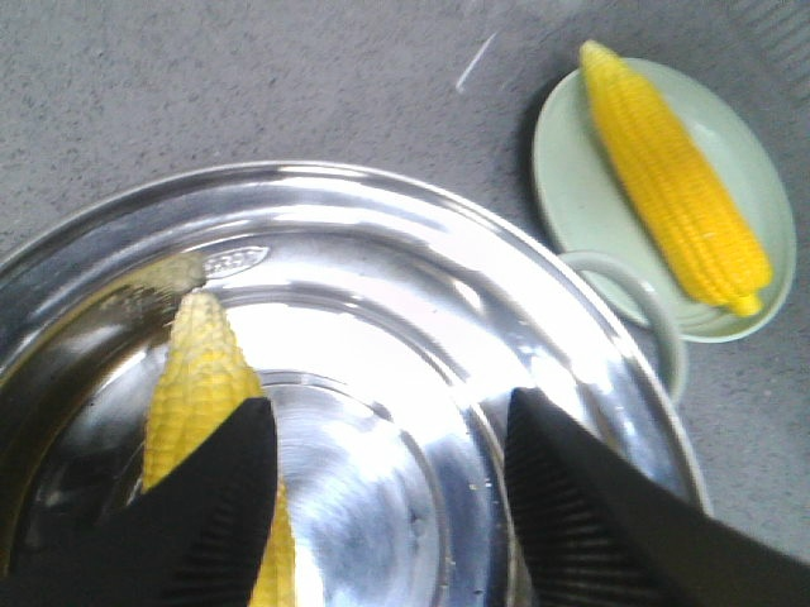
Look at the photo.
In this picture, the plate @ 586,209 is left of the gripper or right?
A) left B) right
B) right
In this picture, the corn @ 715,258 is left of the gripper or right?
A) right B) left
A) right
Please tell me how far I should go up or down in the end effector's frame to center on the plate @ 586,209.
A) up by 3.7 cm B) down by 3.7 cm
B) down by 3.7 cm
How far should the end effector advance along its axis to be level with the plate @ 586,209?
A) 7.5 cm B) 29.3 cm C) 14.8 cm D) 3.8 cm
B) 29.3 cm
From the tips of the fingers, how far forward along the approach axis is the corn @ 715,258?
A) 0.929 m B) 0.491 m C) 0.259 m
C) 0.259 m
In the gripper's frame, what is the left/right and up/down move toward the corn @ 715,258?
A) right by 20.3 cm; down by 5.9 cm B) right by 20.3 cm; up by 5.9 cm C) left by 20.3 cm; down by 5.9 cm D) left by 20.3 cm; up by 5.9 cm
A) right by 20.3 cm; down by 5.9 cm
